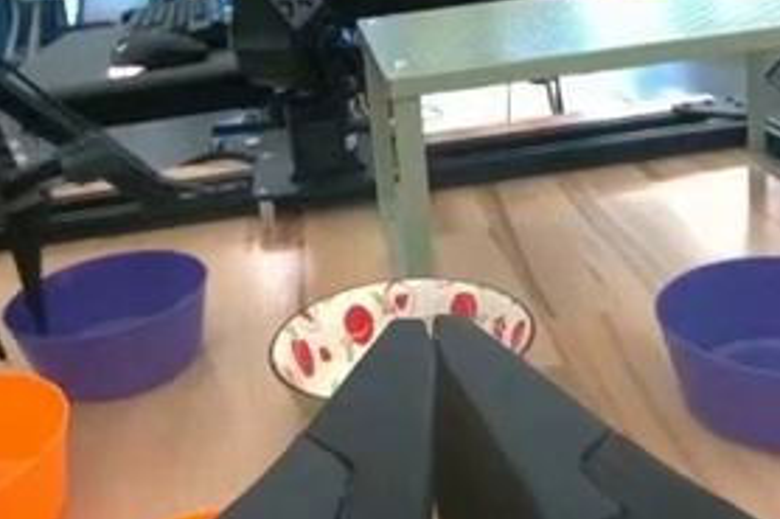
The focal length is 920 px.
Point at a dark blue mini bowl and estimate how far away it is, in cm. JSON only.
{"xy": [119, 343], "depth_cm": 48.4}
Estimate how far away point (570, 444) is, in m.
0.07
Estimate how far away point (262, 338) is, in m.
0.55
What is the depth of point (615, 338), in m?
0.49
